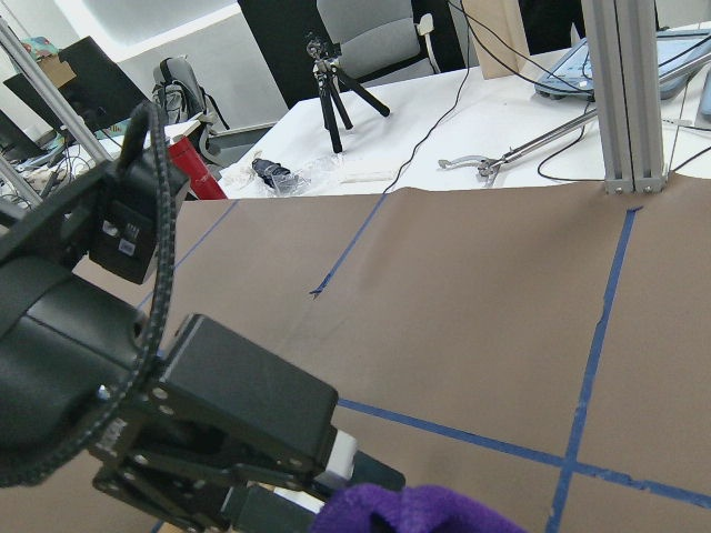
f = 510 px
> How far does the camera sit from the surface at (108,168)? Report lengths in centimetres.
I'd estimate 23.7 cm.
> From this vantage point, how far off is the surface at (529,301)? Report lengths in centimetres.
The camera is 60.4 cm from the surface at (529,301).
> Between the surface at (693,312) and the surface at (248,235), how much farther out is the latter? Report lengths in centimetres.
The surface at (248,235) sits 51.5 cm further back.
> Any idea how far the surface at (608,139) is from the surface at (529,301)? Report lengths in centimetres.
They're about 22.0 cm apart.
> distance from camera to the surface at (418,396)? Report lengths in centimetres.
About 57.1 cm from the camera.
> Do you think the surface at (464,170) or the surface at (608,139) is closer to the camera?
The surface at (608,139), by the look of it.
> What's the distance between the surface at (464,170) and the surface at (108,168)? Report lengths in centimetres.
roughly 89.9 cm
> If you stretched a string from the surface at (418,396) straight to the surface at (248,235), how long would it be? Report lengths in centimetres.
That's roughly 57.1 cm.
